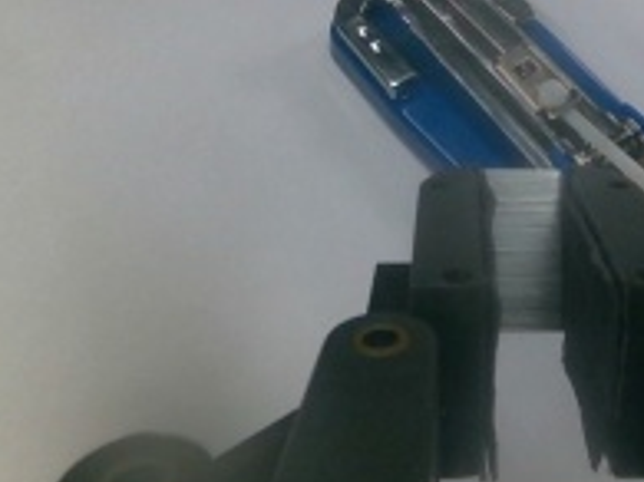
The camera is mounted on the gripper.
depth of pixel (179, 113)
approx. 24.2cm
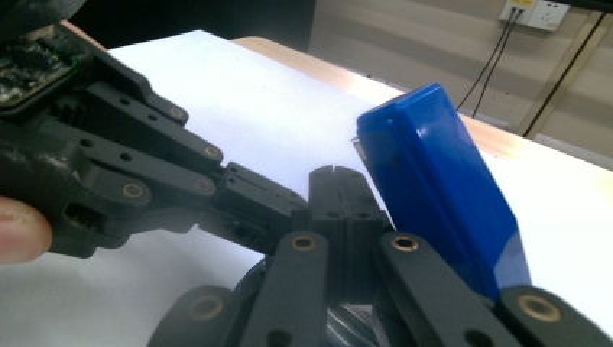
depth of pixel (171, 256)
approx. 15.9cm
